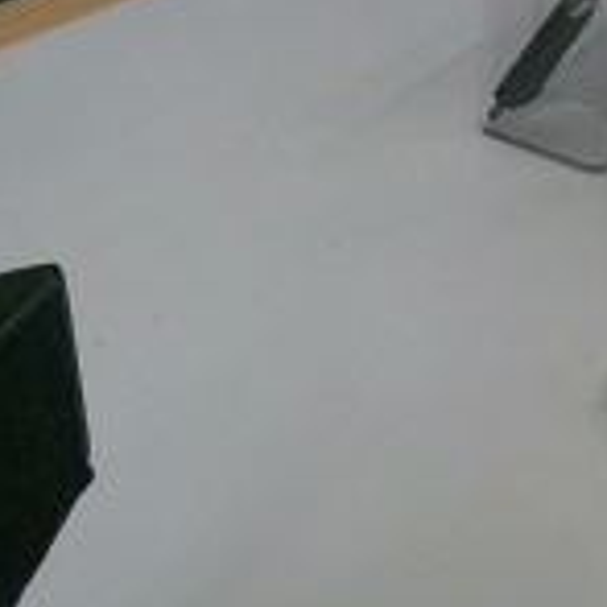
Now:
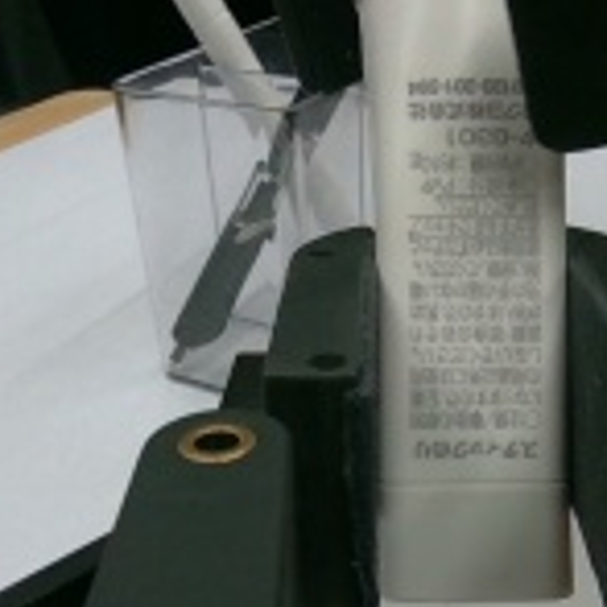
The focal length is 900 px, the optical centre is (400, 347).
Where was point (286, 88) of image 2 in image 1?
out of view
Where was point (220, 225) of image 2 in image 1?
out of view
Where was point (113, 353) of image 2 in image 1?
[427, 110]
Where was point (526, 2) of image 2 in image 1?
moved
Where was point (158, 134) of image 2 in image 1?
out of view
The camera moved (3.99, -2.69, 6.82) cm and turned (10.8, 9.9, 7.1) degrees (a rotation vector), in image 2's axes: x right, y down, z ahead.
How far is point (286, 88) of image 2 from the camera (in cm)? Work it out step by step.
Match in image 1: out of view, so can't triangulate
Estimated depth ≈ 28.0 cm
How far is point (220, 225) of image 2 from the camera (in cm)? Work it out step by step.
Match in image 1: out of view, so can't triangulate
Estimated depth ≈ 26.5 cm
